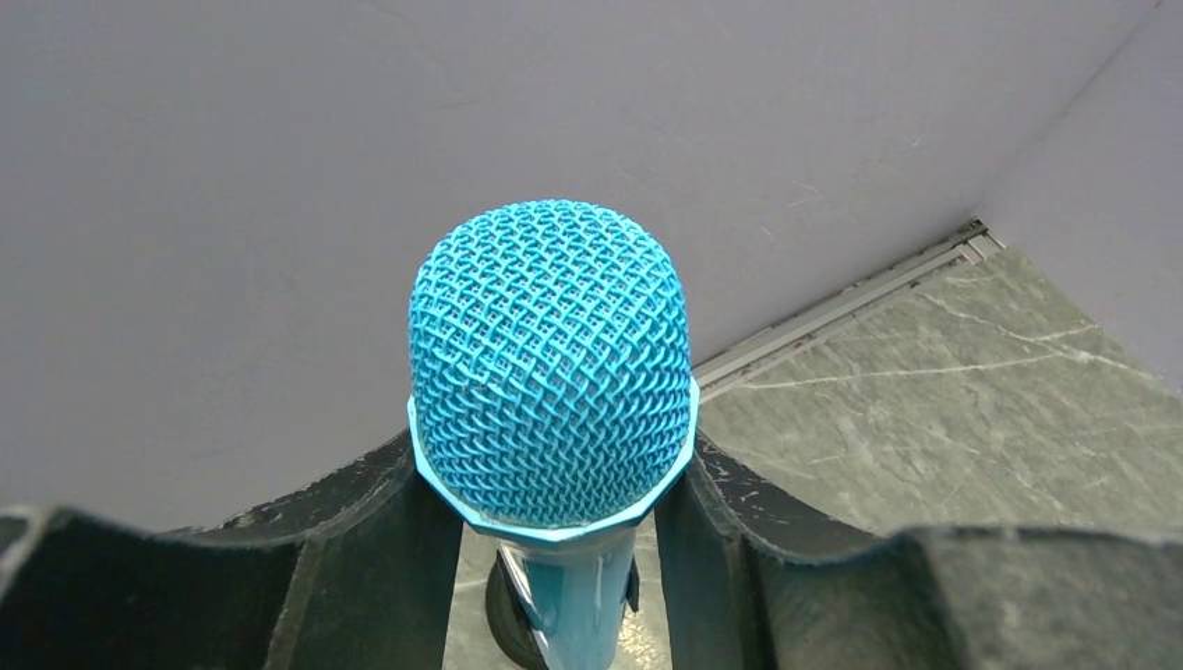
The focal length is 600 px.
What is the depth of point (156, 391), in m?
0.272
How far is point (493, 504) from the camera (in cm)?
9.4
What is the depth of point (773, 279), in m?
0.527
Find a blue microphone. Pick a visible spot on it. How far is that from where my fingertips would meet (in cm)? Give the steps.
Where the fingertips would meet: at (565, 409), depth ≈ 14.9 cm
Blue microphone: at (553, 405), depth ≈ 8.4 cm
Forward = object depth − fingertip depth = 8.4 − 14.9 = -6.5 cm
Right of the fingertips ≈ 0.1 cm
Down from the fingertips ≈ -0.8 cm
Straight-line distance = √(forward² + right² + down²) = √((-6.5)² + 0.1² + (-0.8)²) = 6.5 cm
